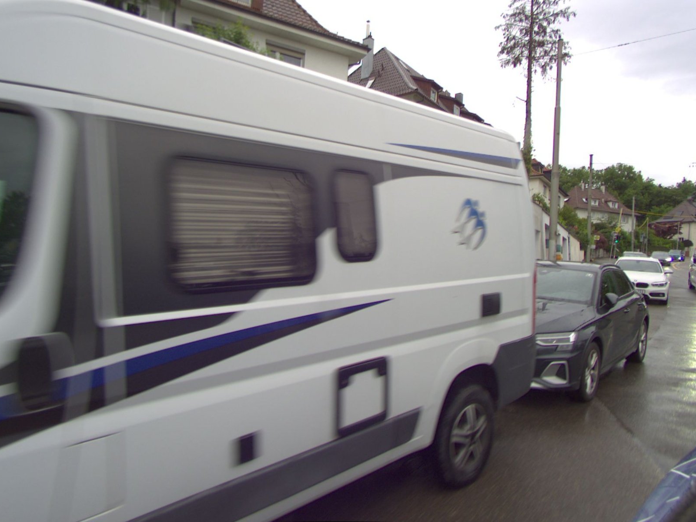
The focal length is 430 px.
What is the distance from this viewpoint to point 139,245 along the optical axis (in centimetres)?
151

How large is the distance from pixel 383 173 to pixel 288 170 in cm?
71

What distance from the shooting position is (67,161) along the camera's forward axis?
1349 mm

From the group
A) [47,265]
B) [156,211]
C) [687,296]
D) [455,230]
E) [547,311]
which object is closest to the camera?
[47,265]

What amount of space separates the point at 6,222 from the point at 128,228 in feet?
1.12

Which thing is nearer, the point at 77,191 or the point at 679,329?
the point at 77,191

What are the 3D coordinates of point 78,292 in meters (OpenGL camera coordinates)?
(-0.86, -0.10, -1.36)

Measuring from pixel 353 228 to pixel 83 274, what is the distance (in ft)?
3.90

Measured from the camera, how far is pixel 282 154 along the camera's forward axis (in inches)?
73.5

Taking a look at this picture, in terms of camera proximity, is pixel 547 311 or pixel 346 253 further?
pixel 547 311

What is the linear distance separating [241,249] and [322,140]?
596 mm

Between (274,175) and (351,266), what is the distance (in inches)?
21.3

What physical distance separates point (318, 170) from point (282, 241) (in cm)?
37

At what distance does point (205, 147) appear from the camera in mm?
1676

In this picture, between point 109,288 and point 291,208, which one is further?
point 291,208

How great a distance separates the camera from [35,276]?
1.30m

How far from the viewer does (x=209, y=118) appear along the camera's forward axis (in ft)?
5.46

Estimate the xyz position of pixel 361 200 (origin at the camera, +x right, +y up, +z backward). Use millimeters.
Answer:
(71, 325, -2412)

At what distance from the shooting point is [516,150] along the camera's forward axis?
3428mm

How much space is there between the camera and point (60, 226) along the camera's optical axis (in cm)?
131

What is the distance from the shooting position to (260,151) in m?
1.80

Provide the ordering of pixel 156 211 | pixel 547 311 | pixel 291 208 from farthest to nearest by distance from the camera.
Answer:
pixel 547 311 → pixel 291 208 → pixel 156 211

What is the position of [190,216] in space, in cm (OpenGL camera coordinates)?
(-59, 16, -159)
